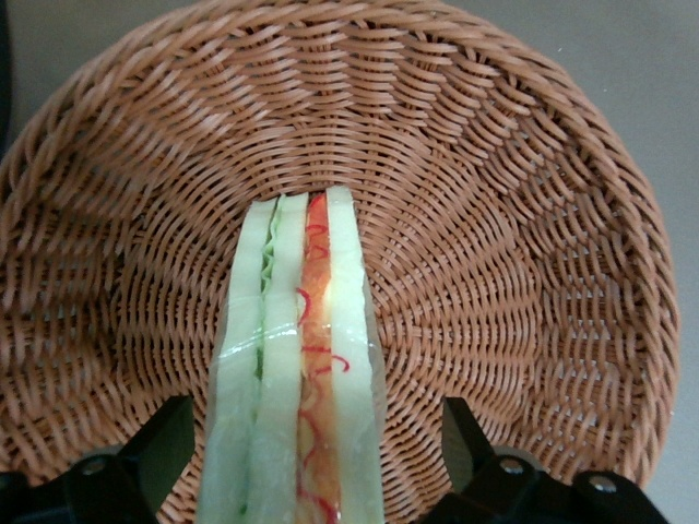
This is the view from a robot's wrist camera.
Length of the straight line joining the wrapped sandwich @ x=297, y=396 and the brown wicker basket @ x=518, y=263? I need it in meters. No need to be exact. 0.14
